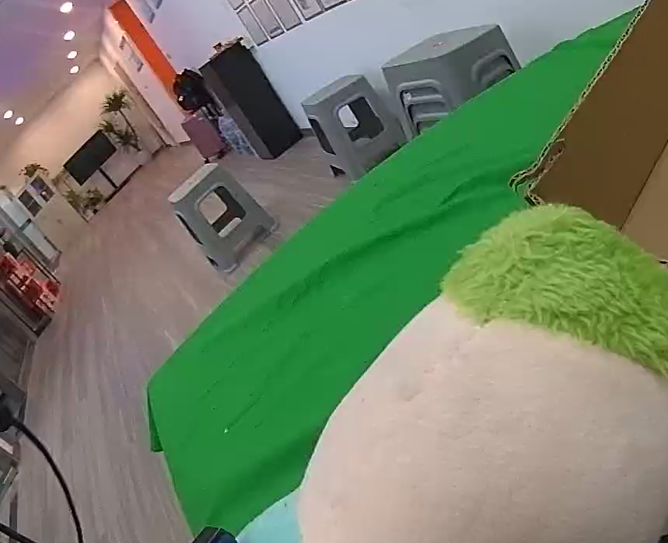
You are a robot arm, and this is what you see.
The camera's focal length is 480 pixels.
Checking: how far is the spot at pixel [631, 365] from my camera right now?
85 mm.

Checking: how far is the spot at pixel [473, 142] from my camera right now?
435 mm.

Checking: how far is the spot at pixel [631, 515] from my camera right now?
74 mm.

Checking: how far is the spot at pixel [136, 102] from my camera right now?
6618 mm.

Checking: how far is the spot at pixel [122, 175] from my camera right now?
6795 mm.

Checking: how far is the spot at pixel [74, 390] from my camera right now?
2707 mm.

